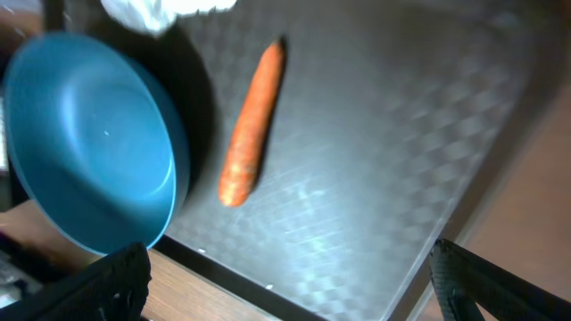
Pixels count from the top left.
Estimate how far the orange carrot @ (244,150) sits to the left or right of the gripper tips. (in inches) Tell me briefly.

Around 1.2in left.

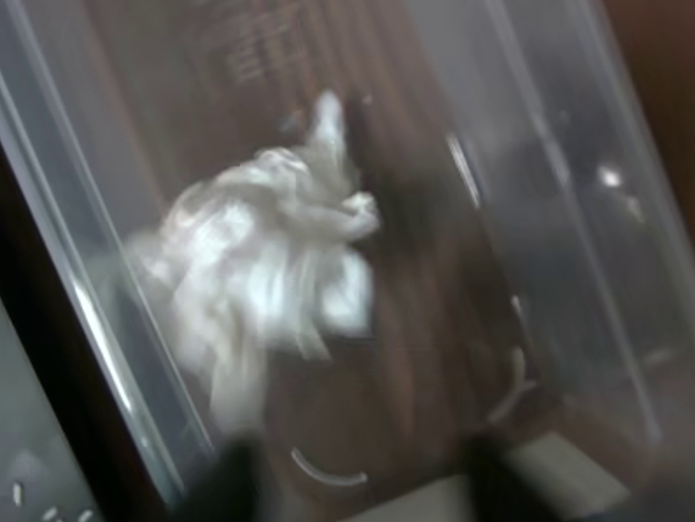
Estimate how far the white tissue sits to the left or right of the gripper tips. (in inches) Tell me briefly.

Around 1.3in left.

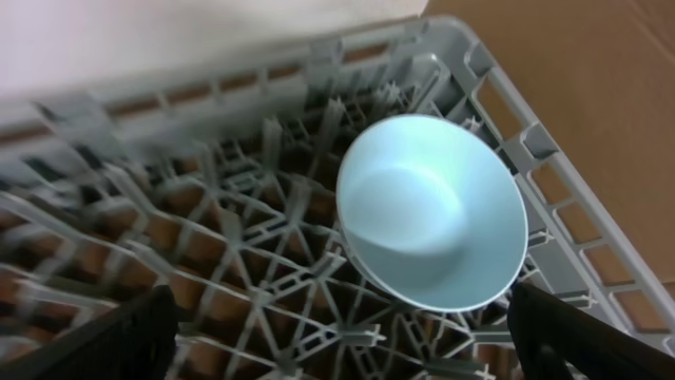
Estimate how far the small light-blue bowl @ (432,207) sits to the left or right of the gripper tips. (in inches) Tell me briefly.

Around 2.6in right.

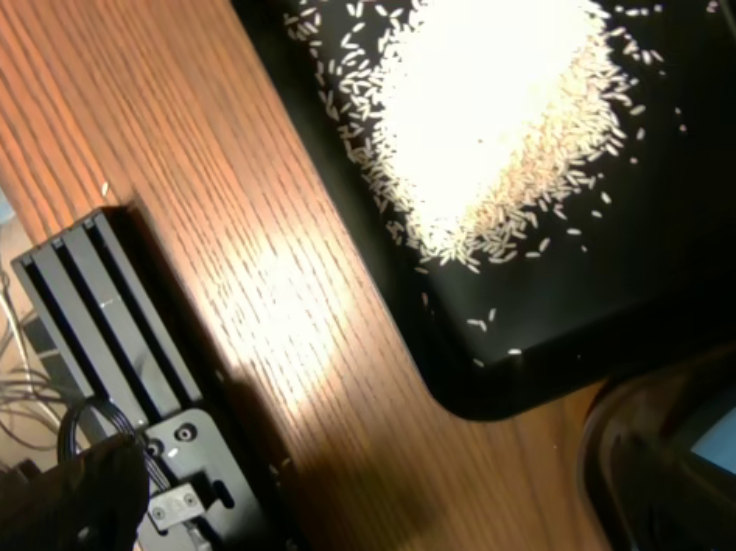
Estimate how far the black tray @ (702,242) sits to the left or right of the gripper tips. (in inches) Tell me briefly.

Around 5.6in right.

